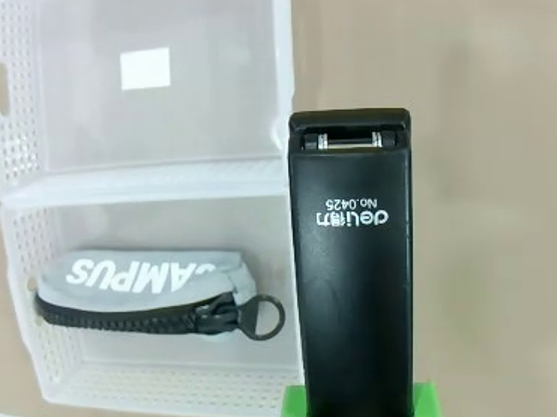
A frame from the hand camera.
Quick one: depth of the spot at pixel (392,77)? 45 cm
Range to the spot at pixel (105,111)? 51 cm
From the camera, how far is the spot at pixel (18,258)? 50 cm
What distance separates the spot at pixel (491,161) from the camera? 45 cm
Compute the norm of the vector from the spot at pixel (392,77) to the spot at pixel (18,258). 39 cm
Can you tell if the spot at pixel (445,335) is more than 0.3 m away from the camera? Yep
